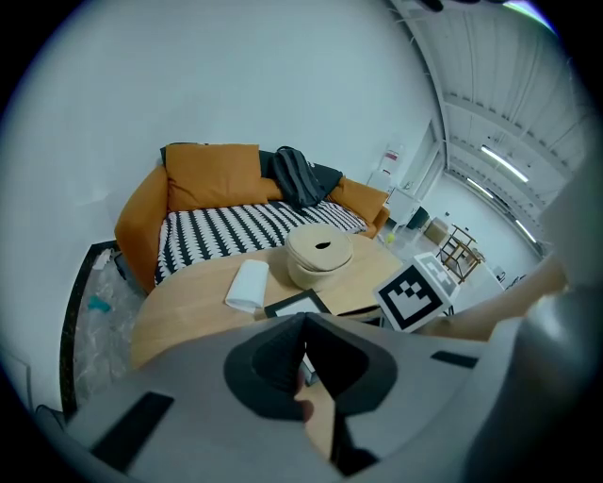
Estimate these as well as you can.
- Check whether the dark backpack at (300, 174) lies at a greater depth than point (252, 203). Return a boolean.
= true
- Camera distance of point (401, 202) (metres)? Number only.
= 2.28
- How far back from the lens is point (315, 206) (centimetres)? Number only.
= 103
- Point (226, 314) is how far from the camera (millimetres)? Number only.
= 247
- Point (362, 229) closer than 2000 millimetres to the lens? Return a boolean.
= true
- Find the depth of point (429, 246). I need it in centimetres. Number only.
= 311
